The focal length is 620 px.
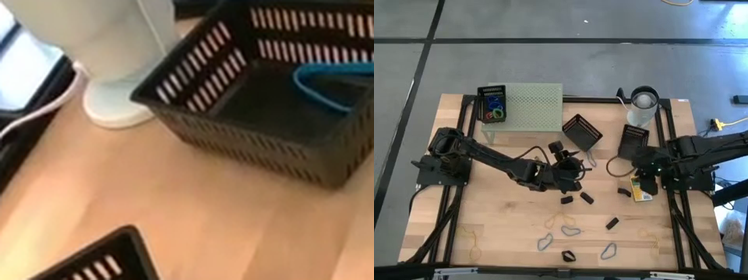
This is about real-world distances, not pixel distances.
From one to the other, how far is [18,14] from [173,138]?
139 millimetres

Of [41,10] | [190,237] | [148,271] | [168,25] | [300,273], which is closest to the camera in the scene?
[148,271]

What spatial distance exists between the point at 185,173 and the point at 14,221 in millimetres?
143

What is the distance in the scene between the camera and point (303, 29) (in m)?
0.431

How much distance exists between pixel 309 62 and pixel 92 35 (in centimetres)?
14.9

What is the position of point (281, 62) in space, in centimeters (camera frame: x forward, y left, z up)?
(45.9, -6.4, 5.3)

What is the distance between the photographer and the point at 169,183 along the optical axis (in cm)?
42.7

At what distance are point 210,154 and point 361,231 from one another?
12.8cm

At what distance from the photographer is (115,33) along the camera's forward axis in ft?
1.471

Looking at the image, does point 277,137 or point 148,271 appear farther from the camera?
point 277,137

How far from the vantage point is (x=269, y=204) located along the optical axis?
376mm

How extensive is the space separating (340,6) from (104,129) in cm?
20.3

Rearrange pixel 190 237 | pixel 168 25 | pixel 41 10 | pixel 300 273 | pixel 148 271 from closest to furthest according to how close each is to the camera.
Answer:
pixel 148 271 → pixel 300 273 → pixel 190 237 → pixel 41 10 → pixel 168 25

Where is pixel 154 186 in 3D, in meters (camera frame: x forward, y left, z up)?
(0.429, 0.023, -0.033)

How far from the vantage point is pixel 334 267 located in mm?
327

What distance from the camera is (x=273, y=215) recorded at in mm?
368

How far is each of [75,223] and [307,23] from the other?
0.671 feet

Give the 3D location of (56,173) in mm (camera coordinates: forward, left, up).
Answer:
(489, 105, -27)

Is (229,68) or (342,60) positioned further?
(229,68)

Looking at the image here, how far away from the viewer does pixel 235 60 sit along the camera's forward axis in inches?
18.44

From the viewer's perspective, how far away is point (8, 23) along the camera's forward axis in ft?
9.966

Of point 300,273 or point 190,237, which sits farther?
point 190,237

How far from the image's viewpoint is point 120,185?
0.447m
